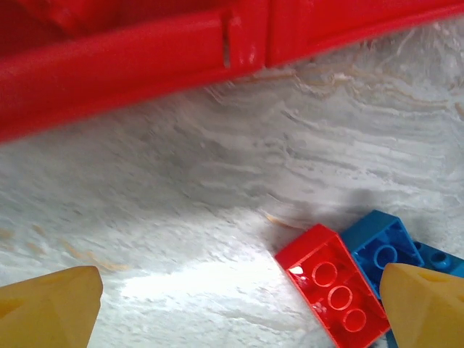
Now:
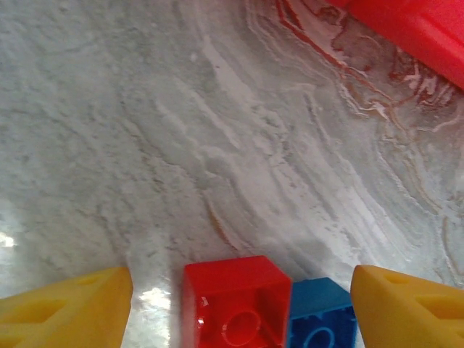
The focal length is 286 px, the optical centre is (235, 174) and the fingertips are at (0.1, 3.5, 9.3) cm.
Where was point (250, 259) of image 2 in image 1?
[311, 230]
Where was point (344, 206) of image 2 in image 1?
[358, 156]
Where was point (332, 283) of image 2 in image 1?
[377, 212]
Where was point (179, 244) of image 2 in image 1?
[263, 246]
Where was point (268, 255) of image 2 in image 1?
[323, 220]
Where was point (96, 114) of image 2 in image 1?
[178, 209]
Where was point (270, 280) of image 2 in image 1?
[325, 240]
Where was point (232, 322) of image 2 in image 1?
[317, 274]
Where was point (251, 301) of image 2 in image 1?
[321, 256]
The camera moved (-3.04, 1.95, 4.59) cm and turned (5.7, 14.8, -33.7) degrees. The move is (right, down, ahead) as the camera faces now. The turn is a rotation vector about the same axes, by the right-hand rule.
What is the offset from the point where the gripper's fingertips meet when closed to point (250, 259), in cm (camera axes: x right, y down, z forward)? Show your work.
Same point in image 1: (311, 230)
Lens distortion: small
Corrected for the turn = (311, 230) rotated by (-5.7, -14.8, 33.7) degrees = (188, 270)
Shift in x = 188 - 250 = -62 px
Pixels from centre = 188 - 235 = -47 px
Depth = (focal length * move right - pixels from centre * move ahead) / shift = (286 * (-3.04) - (-47) * 4.59) / (-62) = (-869.44 - (-215.73)) / (-62) = -653.71 / (-62) = 10.5 cm
Right of the camera = (x - centre x) * depth / focal length = (250 - 235) * 10.5 / 286 = 0.6 cm
Down from the camera = (y - centre y) * depth / focal length = (259 - 174) * 10.5 / 286 = 3.1 cm
From the fingertips = (right, down, depth) - fingertips = (0.6, 3.1, 10.5) - (0.1, 3.5, 9.3) = (0.5, -0.4, 1.2) cm
Would closing now pinch that exact spot? maybe
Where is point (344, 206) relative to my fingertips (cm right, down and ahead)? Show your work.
Same point in image 1: (358, 156)
Lens distortion: small
Corrected for the turn = (358, 156) rotated by (-5.7, -14.8, 33.7) degrees = (264, 230)
Shift in x = 264 - 344 = -80 px
Pixels from centre = 264 - 235 = 29 px
Depth = (focal length * move right - pixels from centre * move ahead) / shift = (286 * (-3.04) - 29 * 4.59) / (-80) = (-869.44 - 133.11) / (-80) = -1002.55 / (-80) = 12.5 cm
Right of the camera = (x - centre x) * depth / focal length = (344 - 235) * 12.5 / 286 = 4.8 cm
Down from the camera = (y - centre y) * depth / focal length = (206 - 174) * 12.5 / 286 = 1.4 cm
From the fingertips = (right, down, depth) - fingertips = (4.8, 1.4, 12.5) - (0.1, 3.5, 9.3) = (4.7, -2.1, 3.2) cm
Would closing now pinch that exact spot? no
